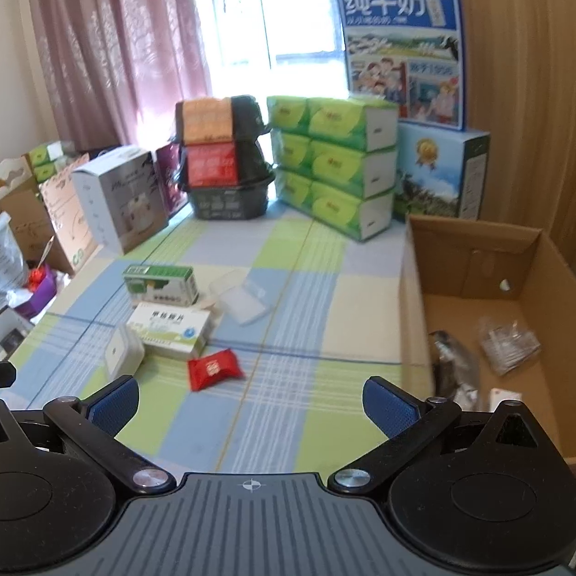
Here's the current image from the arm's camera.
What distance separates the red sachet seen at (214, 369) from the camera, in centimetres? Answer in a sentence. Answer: The distance from the camera to the red sachet seen at (214, 369) is 40.5 cm.
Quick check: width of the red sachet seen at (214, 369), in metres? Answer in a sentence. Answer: Measured across, the red sachet seen at (214, 369) comes to 0.036 m.
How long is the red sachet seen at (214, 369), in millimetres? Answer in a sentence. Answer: Taking its longest dimension, the red sachet seen at (214, 369) measures about 66 mm.
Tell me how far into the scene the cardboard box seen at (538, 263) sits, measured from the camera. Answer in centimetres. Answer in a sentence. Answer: Measured from the camera, the cardboard box seen at (538, 263) is 35.8 cm away.
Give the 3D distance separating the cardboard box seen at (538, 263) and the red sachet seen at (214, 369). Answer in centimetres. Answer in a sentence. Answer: The cardboard box seen at (538, 263) and the red sachet seen at (214, 369) sit about 46.8 cm from each other.
